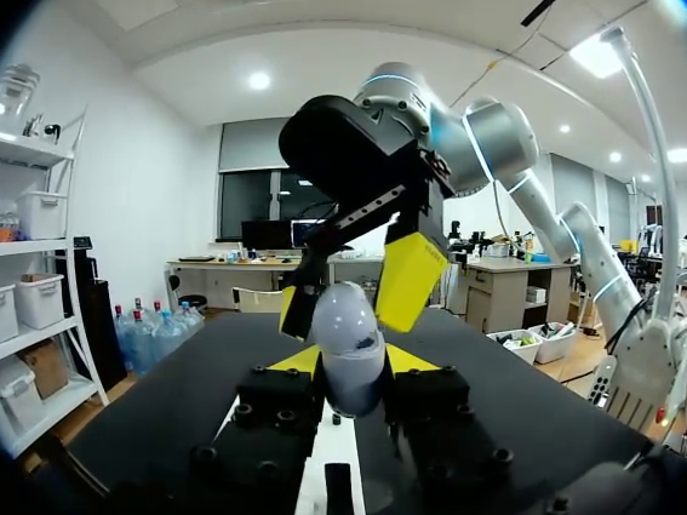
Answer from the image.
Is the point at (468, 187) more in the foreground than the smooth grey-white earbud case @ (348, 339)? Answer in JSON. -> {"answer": false}
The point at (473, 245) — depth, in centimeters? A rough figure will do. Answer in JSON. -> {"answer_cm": 190}
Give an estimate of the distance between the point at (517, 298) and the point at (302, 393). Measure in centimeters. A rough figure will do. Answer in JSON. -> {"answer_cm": 204}
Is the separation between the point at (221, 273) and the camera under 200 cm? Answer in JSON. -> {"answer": false}
